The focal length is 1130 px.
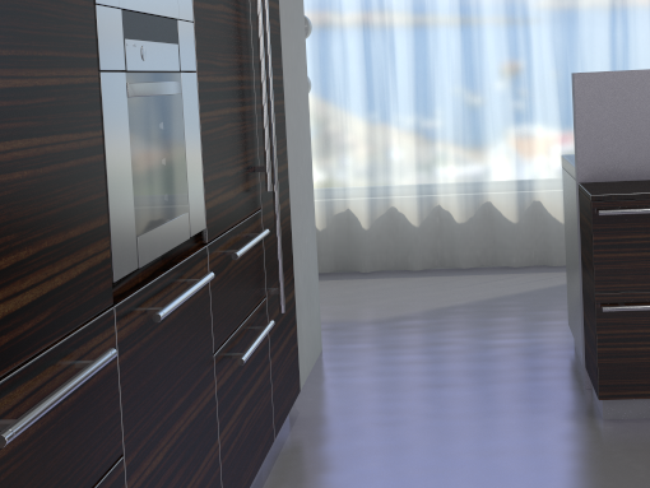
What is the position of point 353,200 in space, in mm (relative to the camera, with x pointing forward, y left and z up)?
(7668, -196, 296)

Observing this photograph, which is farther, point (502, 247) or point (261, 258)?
point (502, 247)

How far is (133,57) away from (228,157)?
3.08ft

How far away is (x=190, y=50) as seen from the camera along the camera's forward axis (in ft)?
9.57

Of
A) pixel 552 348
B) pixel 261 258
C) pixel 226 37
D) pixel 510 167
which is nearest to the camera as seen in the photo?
pixel 226 37

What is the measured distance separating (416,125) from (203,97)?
15.0ft

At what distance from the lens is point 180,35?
282 cm

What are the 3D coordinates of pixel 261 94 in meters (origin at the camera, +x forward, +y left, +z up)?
(3.70, 0.21, 0.49)

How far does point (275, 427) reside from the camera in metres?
3.97

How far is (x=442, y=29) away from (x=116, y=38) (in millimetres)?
5346

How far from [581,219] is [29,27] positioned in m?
3.04

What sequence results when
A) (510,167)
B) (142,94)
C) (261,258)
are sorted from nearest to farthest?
(142,94)
(261,258)
(510,167)

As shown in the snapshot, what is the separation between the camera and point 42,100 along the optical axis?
1.91 meters

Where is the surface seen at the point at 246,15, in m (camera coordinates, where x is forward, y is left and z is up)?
(3.67, 0.26, 0.75)

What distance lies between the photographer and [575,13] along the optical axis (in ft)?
24.0

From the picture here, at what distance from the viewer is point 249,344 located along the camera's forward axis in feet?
11.7

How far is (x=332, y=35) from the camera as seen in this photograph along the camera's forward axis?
24.7ft

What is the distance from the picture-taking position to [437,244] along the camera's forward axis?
25.1 ft

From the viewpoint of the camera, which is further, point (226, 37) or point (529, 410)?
point (529, 410)

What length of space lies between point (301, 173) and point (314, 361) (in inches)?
35.0

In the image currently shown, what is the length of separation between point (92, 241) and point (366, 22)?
18.2 ft

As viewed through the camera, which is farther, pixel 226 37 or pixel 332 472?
pixel 332 472

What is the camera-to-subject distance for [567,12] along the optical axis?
7.28 m
